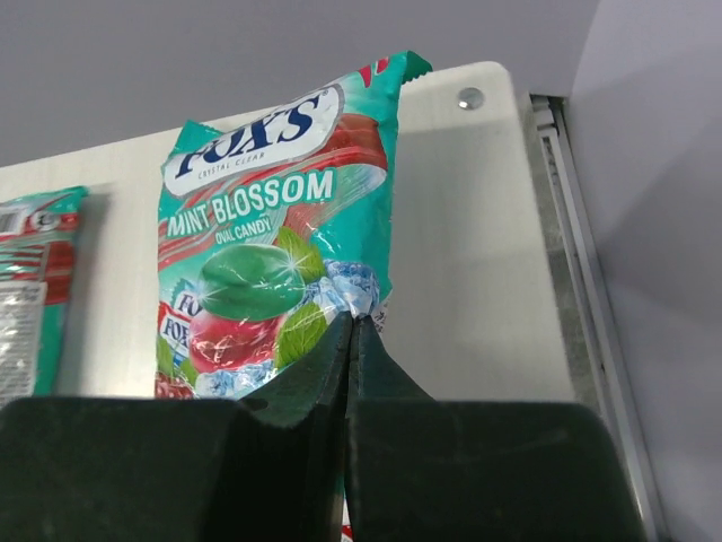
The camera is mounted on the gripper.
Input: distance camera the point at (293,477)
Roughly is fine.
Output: 5 centimetres
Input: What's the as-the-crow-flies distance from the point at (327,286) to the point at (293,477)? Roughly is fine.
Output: 9 centimetres
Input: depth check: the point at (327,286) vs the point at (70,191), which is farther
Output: The point at (70,191)
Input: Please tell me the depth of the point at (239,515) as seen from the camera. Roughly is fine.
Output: 4 centimetres
